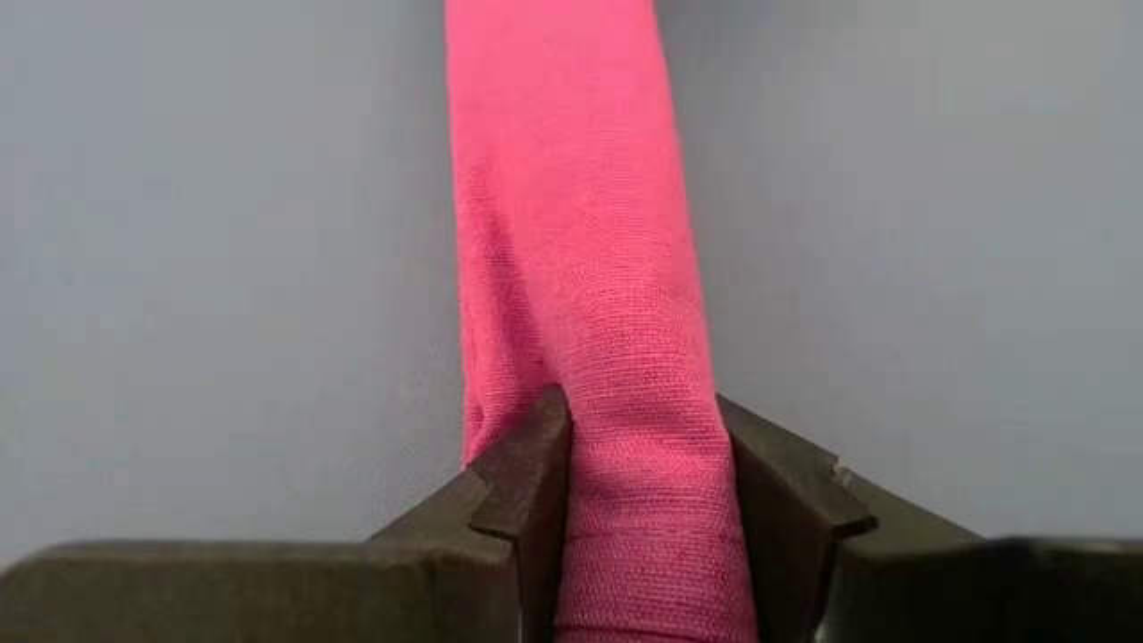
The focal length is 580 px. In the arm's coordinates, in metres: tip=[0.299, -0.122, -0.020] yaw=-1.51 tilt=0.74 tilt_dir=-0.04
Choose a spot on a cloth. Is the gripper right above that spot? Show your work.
Cloth: pixel (581, 300)
Going straight down, the gripper lands at: (630, 428)
Error right in the picture ≈ -0.011 m
Error up in the picture ≈ 0.018 m
Picture right, in the arm's axes = (cos(yaw), sin(yaw)) = (cos(-1.51), sin(-1.51)) = (0.061, -0.998)
Picture up, in the arm's axes = (-sin(yaw), cos(yaw)) = (0.998, 0.061)
Move = error right · picture right + error up · picture up = -0.011 · (0.061, -0.998) + 0.018 · (0.998, 0.061) = (0.017, 0.012) m
Target = tip + move = (0.299, -0.122) + (0.017, 0.012) = (0.316, -0.110) m
Distance to move = √(0.017² + 0.012²) = 0.021 m
Lined up (within 0.02 m)? 0.021 ≥ 0.02, so no
